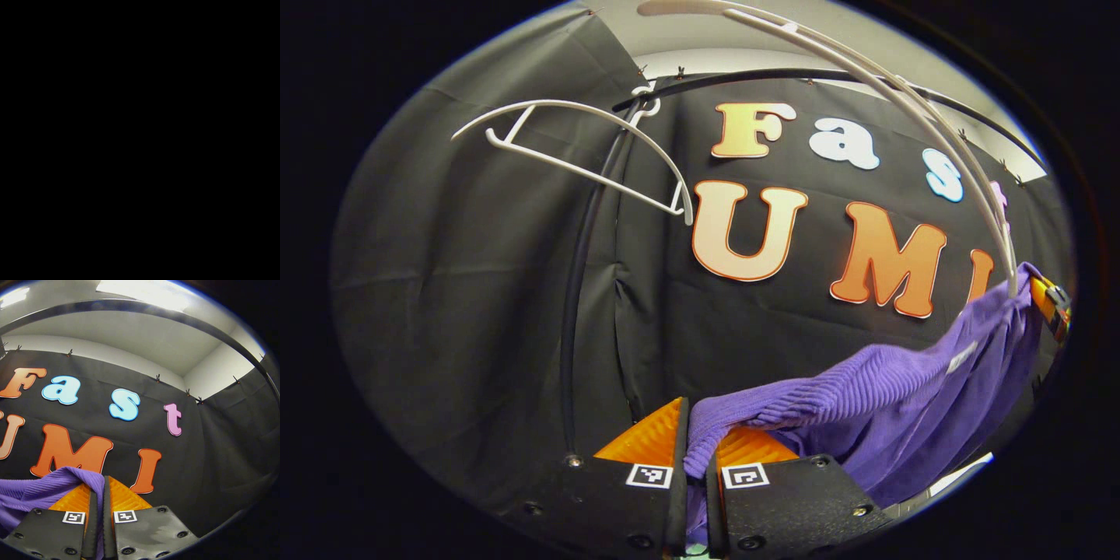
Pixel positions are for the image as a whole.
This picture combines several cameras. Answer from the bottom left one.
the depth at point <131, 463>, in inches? Approx. 24.8 in
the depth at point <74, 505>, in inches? Approx. 2.6 in
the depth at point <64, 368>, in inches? Approx. 26.5 in
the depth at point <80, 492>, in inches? Approx. 3.5 in
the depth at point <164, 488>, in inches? Approx. 26.2 in
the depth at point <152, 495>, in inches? Approx. 24.0 in
